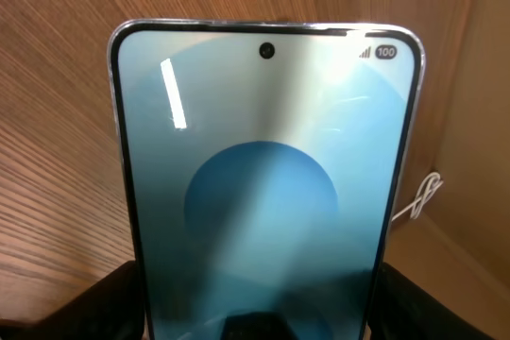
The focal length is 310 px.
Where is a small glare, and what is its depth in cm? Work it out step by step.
Location: (179, 124)
Edge pixels: (165, 60), (181, 128)
Size in the image = sqrt((181 - 165)^2 + (128 - 60)^2) = 70 px
True size ≈ 1.6 cm
Depth = focal length * true size / size in the image = 310 * 1.6 / 70 = 7.1 cm
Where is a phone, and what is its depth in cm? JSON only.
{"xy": [263, 108], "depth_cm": 7.1}
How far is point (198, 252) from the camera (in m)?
0.09
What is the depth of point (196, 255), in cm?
8.6
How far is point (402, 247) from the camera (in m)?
0.90
